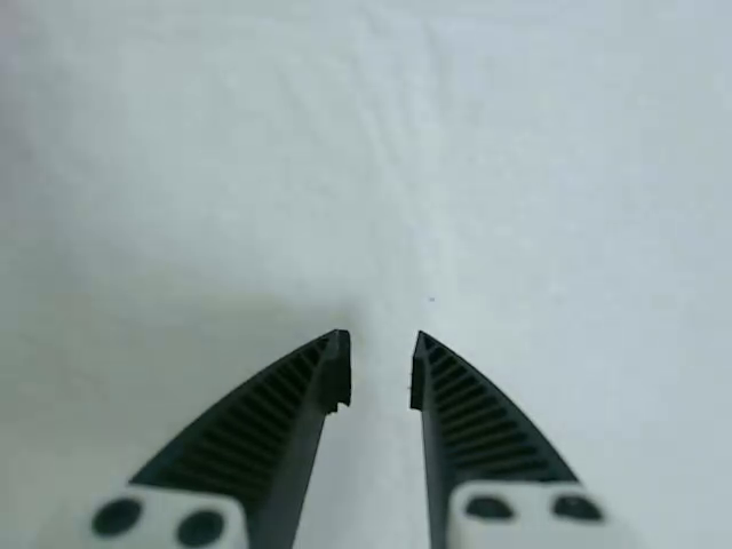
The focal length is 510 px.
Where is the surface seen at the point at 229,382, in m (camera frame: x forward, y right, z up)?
(0.144, -0.042, -0.030)

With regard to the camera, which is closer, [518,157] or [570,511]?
[570,511]

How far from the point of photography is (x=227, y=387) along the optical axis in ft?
0.473

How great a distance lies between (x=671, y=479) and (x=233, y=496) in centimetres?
13.7

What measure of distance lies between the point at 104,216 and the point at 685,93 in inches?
6.75

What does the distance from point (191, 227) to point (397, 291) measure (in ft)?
0.196

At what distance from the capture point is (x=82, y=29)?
0.456 feet

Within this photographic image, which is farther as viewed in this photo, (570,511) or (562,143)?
(562,143)

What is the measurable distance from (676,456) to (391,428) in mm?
87

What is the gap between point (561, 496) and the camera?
7.8cm

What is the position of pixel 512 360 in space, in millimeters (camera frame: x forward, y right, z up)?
(151, 39, -25)

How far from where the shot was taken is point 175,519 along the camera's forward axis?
0.072 meters

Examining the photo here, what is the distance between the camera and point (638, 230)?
15.4 centimetres

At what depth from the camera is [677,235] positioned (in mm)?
155

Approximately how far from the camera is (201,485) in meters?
0.081

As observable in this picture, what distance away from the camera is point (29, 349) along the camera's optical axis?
139 millimetres

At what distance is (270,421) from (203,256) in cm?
6.2

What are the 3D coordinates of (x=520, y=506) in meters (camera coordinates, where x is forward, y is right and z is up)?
(0.076, 0.021, -0.034)

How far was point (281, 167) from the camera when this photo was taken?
0.144 meters

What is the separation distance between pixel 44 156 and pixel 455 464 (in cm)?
13.1

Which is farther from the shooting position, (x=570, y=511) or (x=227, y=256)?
(x=227, y=256)
